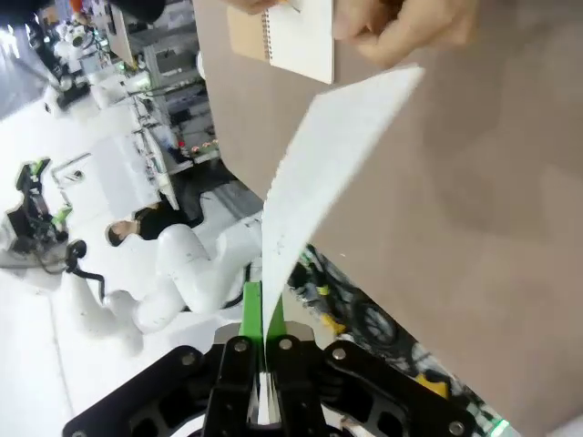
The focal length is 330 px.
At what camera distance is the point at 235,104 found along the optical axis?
2.134 ft

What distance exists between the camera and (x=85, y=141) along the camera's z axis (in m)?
2.333

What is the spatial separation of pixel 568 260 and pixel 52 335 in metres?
2.988

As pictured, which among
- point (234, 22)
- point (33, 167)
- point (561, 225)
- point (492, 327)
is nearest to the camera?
point (561, 225)

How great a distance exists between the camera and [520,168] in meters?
0.230

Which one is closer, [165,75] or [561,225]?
[561,225]

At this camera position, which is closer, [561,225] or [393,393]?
[393,393]

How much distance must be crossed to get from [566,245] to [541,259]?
3.2 cm

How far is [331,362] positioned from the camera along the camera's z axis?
0.099 m

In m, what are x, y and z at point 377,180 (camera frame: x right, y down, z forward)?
(0.106, -0.056, 0.400)

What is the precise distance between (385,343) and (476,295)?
527 millimetres

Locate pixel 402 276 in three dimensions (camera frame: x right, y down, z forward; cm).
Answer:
(15.3, 7.0, 43.9)

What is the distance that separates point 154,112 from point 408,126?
2.333m

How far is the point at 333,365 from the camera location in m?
0.098

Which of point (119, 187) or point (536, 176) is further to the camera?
point (119, 187)

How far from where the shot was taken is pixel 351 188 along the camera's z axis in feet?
1.486

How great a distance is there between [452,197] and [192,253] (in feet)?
2.085

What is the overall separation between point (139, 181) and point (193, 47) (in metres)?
1.059

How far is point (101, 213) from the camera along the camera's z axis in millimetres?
2409

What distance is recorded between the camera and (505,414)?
1.129ft

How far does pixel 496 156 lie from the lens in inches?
9.69

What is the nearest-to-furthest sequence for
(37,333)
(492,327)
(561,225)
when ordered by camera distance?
(561,225) → (492,327) → (37,333)

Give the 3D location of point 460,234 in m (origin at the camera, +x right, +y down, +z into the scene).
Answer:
(0.179, 0.009, 0.321)
